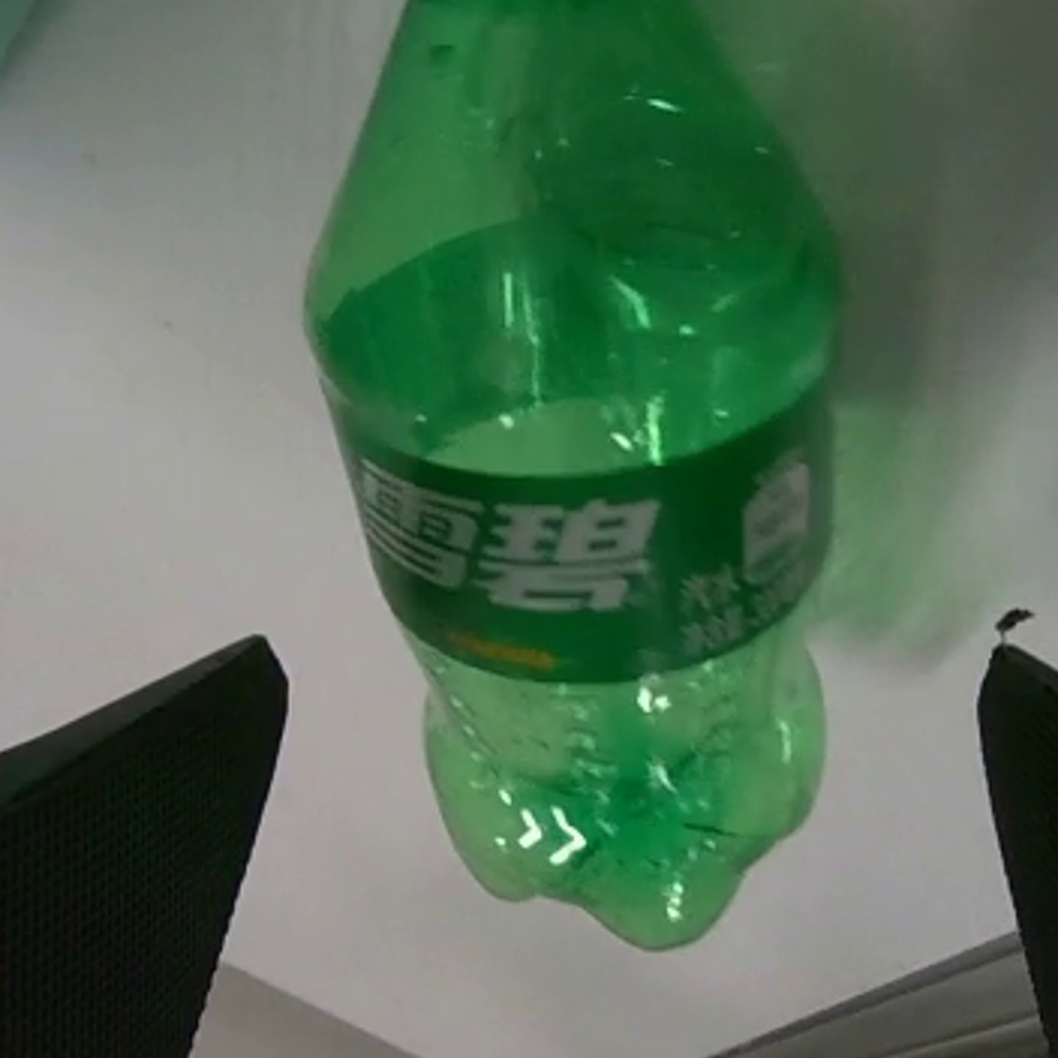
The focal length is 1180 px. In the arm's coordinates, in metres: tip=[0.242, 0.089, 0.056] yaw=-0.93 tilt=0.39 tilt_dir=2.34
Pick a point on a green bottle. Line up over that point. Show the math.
Green bottle: at (575, 290)
Where the gripper would land: (630, 663)
Gap right in the image ≈ -0.007 m
Gap up in the image ≈ 0.053 m
Image right, in the arm's axes = (cos(yaw), sin(yaw)) = (cos(-0.93), sin(-0.93)) = (0.598, -0.802)
Image up, in the arm's axes = (-sin(yaw), cos(yaw)) = (0.802, 0.598)
Move = gap right × image right + gap up × image up = -0.007 × (0.598, -0.802) + 0.053 × (0.802, 0.598) = (0.038, 0.037) m
New position = tip + move = (0.242, 0.089) + (0.038, 0.037) = (0.280, 0.126) m
Distance to move = √(0.038² + 0.037²) = 0.053 m
Lined up already (within 0.02 m)? 0.053 ≥ 0.02, so no
